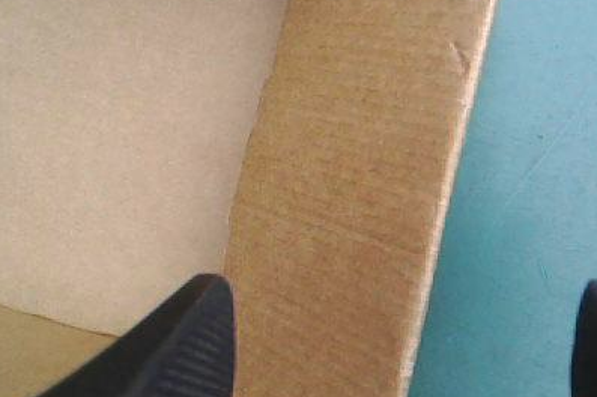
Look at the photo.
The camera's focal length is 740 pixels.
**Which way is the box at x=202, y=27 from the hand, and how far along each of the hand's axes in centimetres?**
left: 8.5, then up: 0.4, then forward: 21.1

